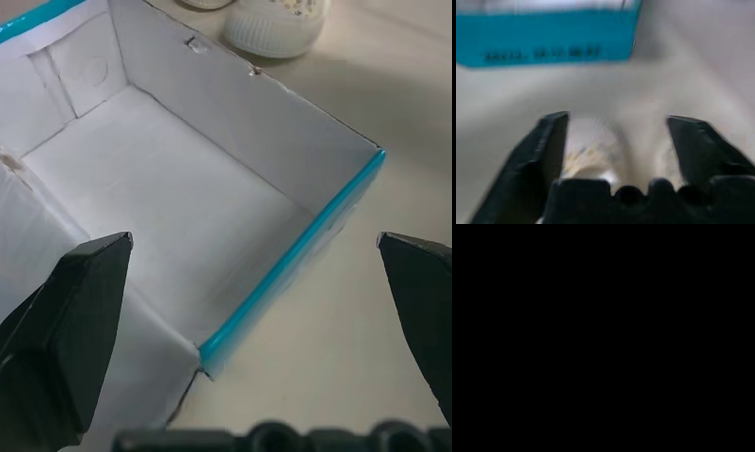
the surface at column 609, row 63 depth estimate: 0.24m
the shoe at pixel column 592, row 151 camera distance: 0.20m
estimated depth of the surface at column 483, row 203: 0.05m
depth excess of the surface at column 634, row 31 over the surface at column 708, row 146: 0.13m
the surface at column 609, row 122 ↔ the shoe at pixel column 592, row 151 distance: 0.04m
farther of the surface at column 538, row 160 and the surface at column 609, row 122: the surface at column 609, row 122
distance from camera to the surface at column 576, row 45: 0.22m
